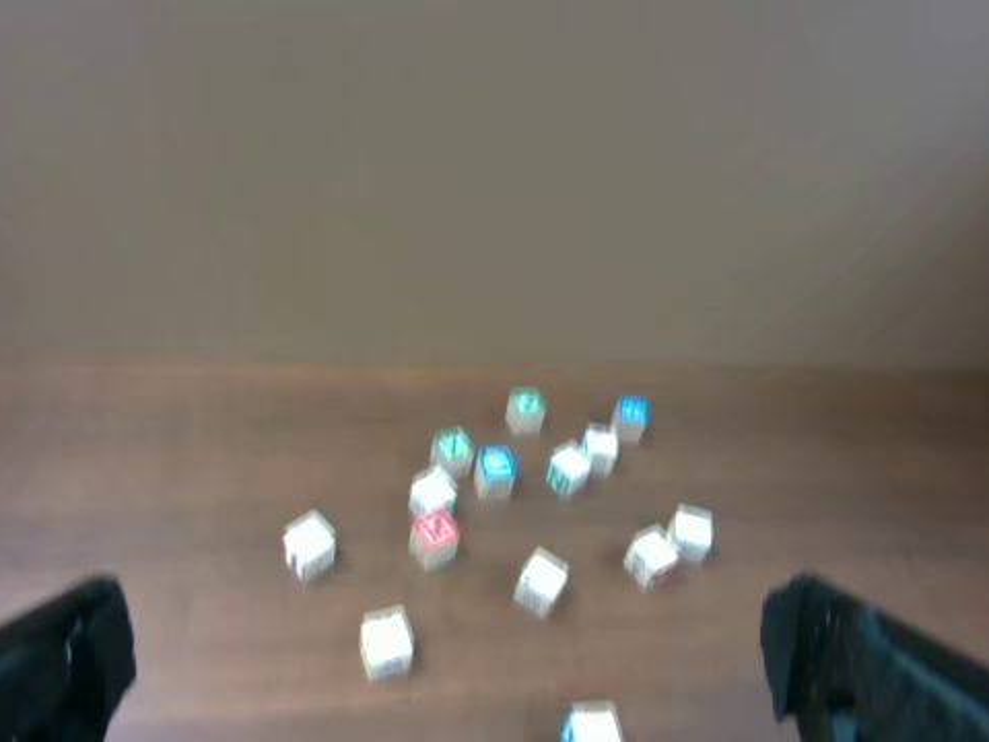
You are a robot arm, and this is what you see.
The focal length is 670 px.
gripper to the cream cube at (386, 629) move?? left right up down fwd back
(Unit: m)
left: 0.052m, down: 0.304m and forward: 0.279m
